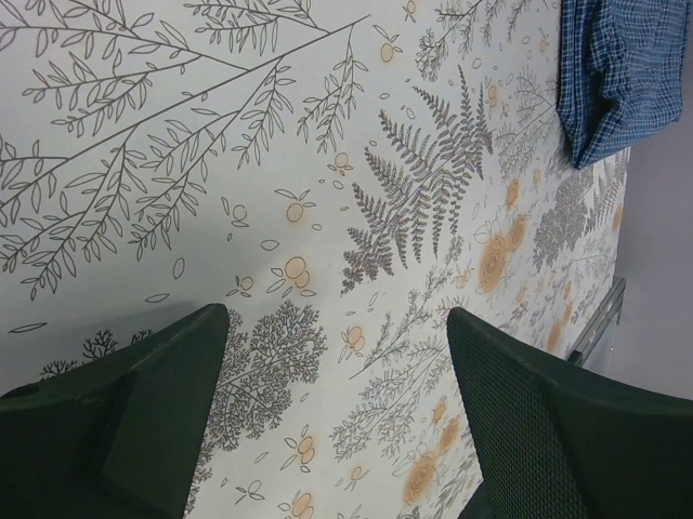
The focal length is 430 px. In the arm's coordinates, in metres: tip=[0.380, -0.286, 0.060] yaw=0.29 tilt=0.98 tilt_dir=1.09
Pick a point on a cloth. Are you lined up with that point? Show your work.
Cloth: pixel (622, 45)
Going straight down, the gripper lands at: (266, 290)
Gap right in the image ≈ 0.327 m
Gap up in the image ≈ 0.145 m
Image right, in the arm's axes = (cos(yaw), sin(yaw)) = (cos(0.29), sin(0.29)) = (0.958, 0.286)
Image up, in the arm's axes = (-sin(yaw), cos(yaw)) = (-0.286, 0.958)
Move = gap right · image right + gap up · image up = 0.327 · (0.958, 0.286) + 0.145 · (-0.286, 0.958) = (0.272, 0.232) m
New position = tip + move = (0.380, -0.286) + (0.272, 0.232) = (0.652, -0.054) m
Distance to move = √(0.272² + 0.232²) = 0.358 m
Lined up (within 0.02 m)? 0.358 ≥ 0.02, so no
